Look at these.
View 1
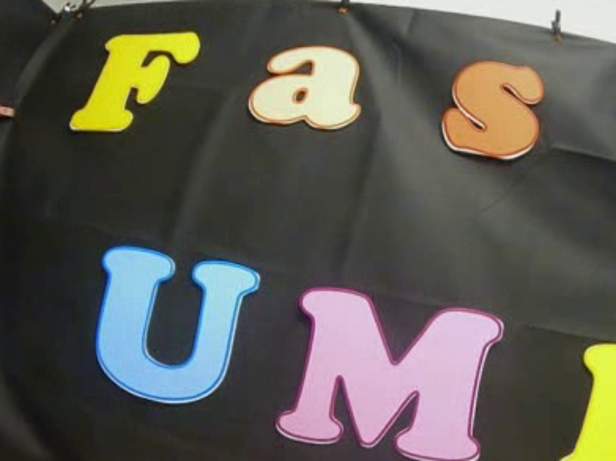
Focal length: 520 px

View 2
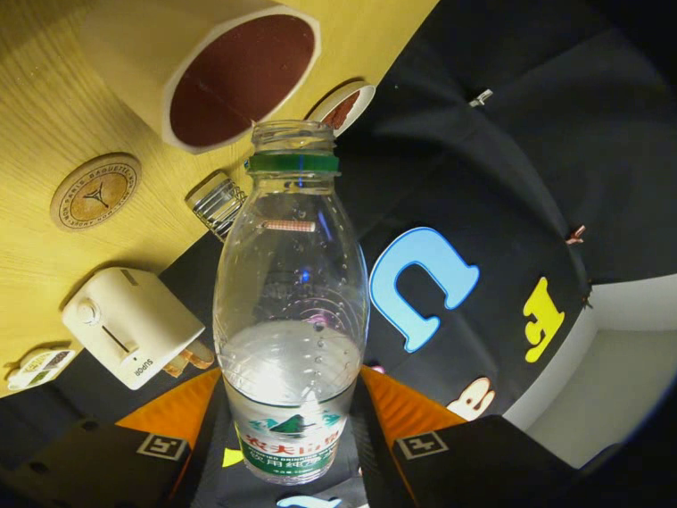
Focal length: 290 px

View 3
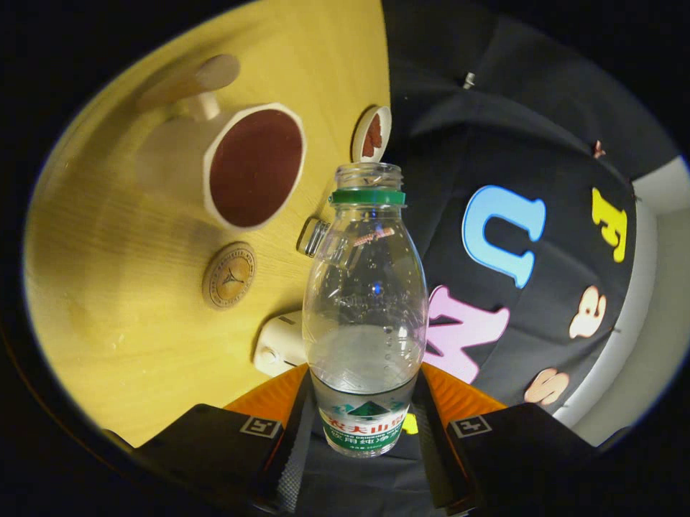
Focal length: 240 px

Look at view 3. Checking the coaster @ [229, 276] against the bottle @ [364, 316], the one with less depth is the bottle.
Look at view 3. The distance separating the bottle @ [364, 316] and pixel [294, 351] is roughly 11.5 inches.
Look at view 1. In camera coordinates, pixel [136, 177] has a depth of 40.7 inches.
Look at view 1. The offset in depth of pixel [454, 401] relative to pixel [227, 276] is -6.4 inches.
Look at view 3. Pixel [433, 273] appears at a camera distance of 24.8 inches.
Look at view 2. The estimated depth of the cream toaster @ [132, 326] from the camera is 10.2 inches.
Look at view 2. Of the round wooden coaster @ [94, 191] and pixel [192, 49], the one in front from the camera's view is pixel [192, 49].
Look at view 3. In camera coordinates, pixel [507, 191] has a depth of 23.9 inches.
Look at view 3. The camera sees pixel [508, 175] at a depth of 24.1 inches.
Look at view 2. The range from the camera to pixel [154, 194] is 11.1 inches.
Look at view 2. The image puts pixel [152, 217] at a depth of 12.3 inches.
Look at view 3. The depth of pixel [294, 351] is 13.0 inches.
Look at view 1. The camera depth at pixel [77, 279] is 38.7 inches.
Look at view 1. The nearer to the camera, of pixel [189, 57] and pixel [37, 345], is pixel [37, 345].
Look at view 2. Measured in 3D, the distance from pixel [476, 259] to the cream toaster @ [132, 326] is 33.4 inches.
